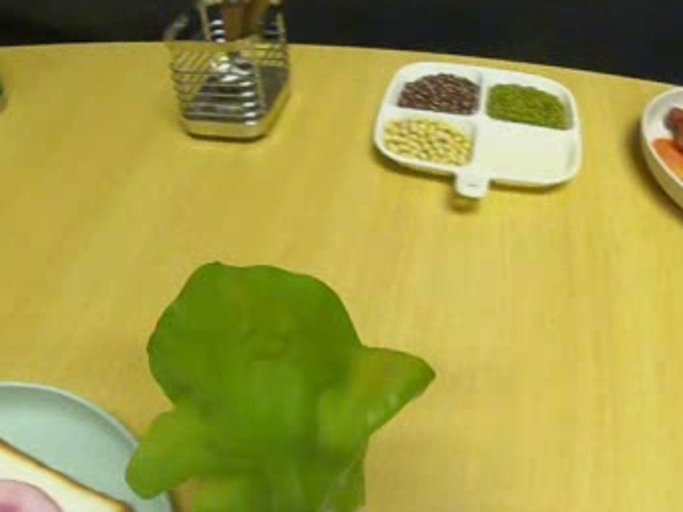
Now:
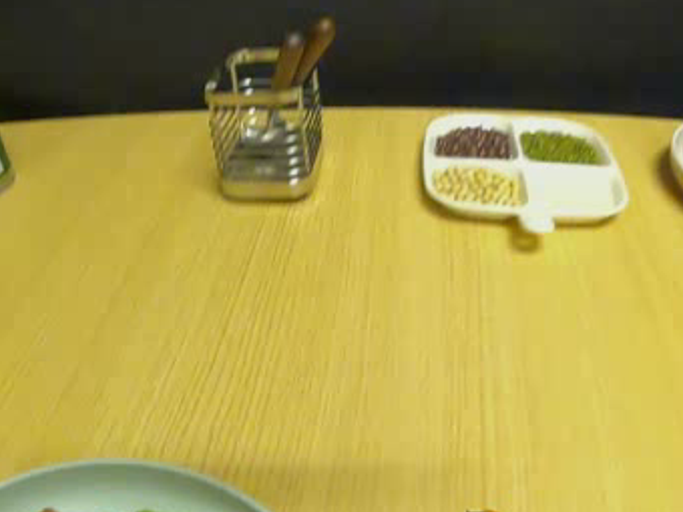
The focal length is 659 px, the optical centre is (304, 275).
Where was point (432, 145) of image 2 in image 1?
[395, 92]
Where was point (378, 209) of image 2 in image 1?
[326, 156]
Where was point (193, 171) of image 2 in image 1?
[163, 106]
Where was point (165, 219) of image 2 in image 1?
[128, 154]
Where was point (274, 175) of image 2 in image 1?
[232, 116]
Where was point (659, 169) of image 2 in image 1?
[628, 138]
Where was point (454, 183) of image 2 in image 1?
[404, 135]
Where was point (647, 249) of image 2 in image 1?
[588, 224]
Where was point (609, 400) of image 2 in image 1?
[493, 374]
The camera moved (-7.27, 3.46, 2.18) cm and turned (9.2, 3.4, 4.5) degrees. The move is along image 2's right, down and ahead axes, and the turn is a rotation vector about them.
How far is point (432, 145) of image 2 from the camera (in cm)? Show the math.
In image 1: (395, 92)
Lens distortion: too large to triangulate
Depth by eye: about 54.7 cm
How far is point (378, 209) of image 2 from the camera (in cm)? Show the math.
In image 1: (326, 156)
Lens distortion: too large to triangulate
Depth by eye: about 50.7 cm
